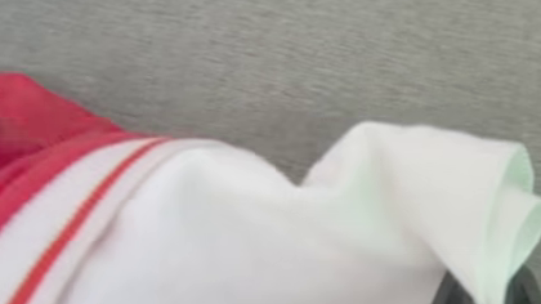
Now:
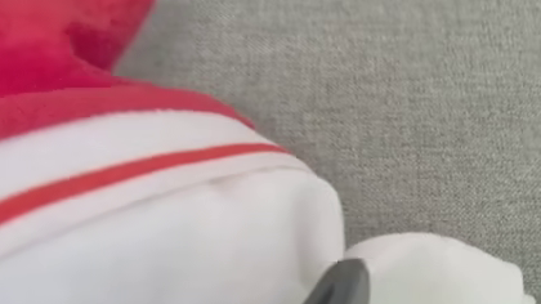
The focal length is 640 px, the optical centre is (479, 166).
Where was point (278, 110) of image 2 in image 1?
out of view
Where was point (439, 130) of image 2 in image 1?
out of view
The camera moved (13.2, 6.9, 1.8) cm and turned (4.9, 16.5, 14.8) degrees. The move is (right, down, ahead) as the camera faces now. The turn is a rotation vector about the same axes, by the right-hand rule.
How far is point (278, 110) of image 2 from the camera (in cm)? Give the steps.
Same point in image 1: out of view, so can't triangulate
Depth ~ 18.4 cm
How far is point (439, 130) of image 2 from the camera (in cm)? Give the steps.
Same point in image 1: out of view, so can't triangulate
Depth ~ 19.3 cm
